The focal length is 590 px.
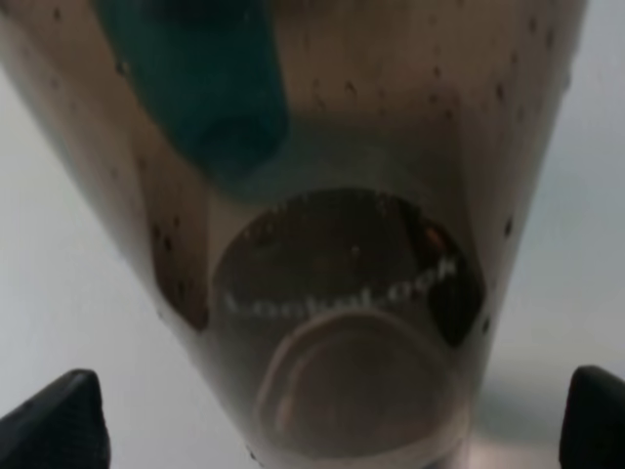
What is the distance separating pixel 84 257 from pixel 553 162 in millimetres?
198

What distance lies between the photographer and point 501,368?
202 millimetres

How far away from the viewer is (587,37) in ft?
0.940

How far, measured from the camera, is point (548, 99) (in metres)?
0.261

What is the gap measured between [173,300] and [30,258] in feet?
0.221

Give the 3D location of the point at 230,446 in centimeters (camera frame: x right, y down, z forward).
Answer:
(-2.7, 6.8, 19.5)

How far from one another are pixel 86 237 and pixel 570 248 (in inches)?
7.62

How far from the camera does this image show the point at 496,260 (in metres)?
0.224

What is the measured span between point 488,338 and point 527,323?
1.5 cm

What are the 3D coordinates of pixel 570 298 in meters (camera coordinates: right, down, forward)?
(0.092, 0.022, 0.215)

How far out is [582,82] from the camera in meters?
0.274

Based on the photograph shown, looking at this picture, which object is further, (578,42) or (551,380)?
(578,42)

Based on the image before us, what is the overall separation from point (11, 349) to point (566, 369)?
19.8 centimetres

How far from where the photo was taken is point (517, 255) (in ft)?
0.743

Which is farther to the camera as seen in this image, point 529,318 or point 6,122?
point 6,122

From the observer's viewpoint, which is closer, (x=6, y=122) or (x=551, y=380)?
(x=551, y=380)

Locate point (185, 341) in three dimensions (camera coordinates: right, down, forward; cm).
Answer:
(-4.8, 3.9, 21.9)

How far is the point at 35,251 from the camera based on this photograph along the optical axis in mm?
248

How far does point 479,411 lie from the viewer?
0.638ft

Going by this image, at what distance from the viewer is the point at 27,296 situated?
0.776ft

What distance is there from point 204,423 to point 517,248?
0.425ft
